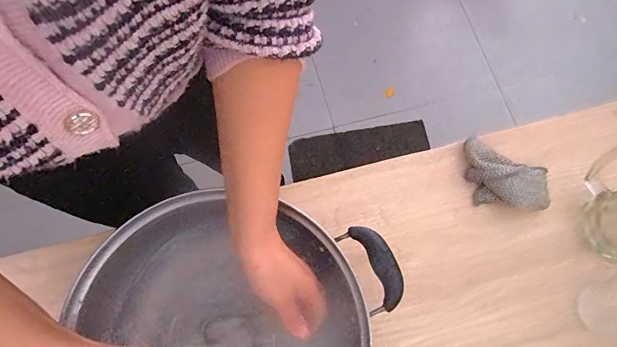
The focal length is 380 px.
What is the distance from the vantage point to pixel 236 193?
0.321 metres

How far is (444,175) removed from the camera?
44.9cm

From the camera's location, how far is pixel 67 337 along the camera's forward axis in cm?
27.2

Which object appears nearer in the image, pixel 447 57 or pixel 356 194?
pixel 356 194

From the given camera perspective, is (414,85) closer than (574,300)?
No

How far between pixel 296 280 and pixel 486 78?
1.205 m

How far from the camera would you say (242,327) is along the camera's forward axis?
14.72 inches

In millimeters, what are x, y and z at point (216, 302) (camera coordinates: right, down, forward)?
(-94, 132, 383)

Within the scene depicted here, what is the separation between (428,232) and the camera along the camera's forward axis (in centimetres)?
43.4

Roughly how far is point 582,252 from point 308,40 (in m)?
0.380

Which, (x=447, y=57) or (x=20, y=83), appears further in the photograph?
(x=447, y=57)

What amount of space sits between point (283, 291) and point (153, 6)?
239mm

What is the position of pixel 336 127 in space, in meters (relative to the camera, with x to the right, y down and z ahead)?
(0.092, -0.153, 1.255)

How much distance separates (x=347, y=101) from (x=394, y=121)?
0.558ft

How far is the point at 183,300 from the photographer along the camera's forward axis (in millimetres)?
387

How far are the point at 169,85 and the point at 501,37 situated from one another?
136.2 cm

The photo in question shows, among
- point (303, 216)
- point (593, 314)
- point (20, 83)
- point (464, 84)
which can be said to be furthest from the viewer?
point (464, 84)

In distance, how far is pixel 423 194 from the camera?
1.456ft

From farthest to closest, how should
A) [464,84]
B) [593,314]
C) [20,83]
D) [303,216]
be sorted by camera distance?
[464,84] > [593,314] > [303,216] > [20,83]

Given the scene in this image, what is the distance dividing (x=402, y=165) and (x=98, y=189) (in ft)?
1.374

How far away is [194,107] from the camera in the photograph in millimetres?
610

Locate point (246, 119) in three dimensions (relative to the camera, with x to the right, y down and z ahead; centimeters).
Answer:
(-5.0, -4.4, 30.3)

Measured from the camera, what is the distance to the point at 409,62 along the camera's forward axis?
132.1 cm
